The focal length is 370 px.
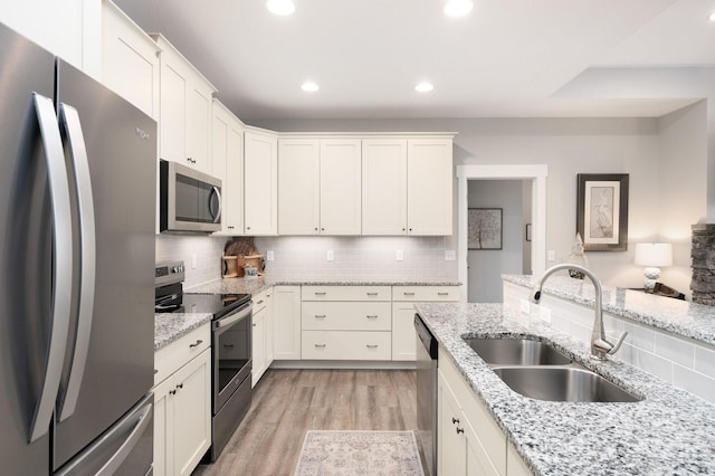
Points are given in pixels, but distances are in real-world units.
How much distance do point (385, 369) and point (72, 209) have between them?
3.46 m

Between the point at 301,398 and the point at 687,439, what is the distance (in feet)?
9.06

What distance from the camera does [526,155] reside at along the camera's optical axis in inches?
167

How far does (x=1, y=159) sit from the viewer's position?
0.66 meters

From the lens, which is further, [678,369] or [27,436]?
[678,369]

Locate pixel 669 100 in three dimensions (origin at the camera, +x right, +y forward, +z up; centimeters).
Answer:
(310, 368, 137)

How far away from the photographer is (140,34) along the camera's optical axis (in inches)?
75.4

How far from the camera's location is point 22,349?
0.70 metres

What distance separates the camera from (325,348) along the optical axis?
3756mm

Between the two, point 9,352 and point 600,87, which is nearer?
point 9,352

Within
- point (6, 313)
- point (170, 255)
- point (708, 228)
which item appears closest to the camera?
point (6, 313)

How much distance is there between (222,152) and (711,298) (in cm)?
477

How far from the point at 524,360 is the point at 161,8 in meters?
2.77

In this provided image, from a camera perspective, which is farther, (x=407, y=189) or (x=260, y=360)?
(x=407, y=189)

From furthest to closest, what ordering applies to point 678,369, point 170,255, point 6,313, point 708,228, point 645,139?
point 645,139 → point 708,228 → point 170,255 → point 678,369 → point 6,313

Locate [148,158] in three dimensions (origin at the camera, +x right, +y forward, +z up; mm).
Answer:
(-676, 1195, 258)

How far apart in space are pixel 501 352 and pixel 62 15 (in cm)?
196

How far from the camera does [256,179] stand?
3.82 meters

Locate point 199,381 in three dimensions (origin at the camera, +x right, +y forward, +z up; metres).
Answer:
(-0.86, 2.03, -0.79)

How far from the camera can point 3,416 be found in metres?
0.67

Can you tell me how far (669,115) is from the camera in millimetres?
4078

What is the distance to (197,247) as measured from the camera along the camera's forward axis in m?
3.30

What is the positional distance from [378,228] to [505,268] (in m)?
2.95
